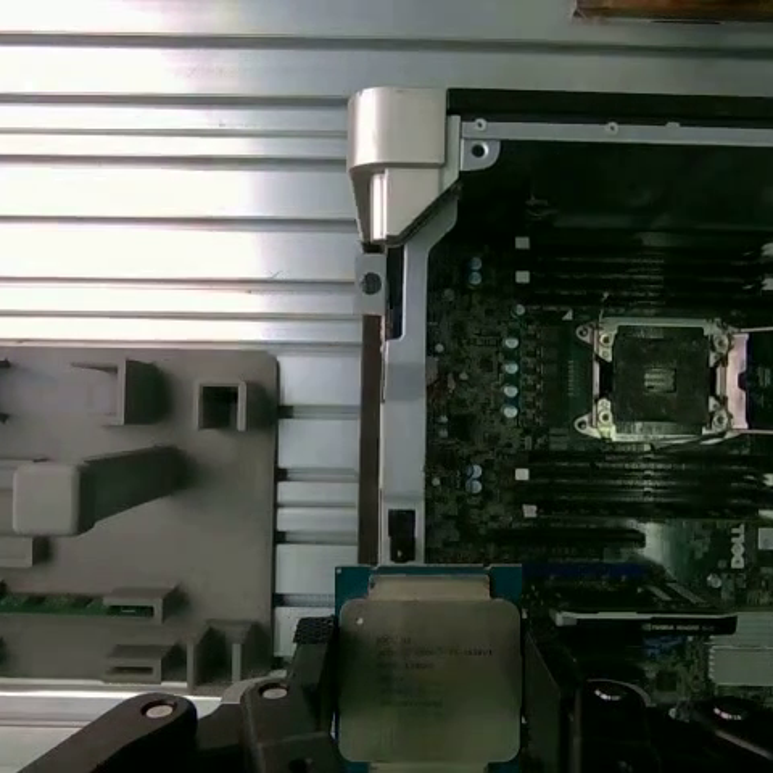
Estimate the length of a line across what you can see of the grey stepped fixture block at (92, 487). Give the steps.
Physical size ~ 20.7 cm
Edge pixels: (87, 678), (96, 348)
Size in pixels = sqrt((96 - 87)**2 + (678 - 348)**2) = 330 px
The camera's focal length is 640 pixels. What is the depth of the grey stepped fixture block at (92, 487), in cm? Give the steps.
Distance from the camera = focal length * physical size / size in pixels = 640 * 20.7 / 330 = 40.1 cm
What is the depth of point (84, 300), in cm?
41.0
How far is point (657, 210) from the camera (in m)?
0.349
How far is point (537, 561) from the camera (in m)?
0.382
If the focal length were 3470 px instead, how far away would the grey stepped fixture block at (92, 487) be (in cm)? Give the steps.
Distance from the camera = focal length * physical size / size in pixels = 3470 * 20.7 / 330 = 217.7 cm
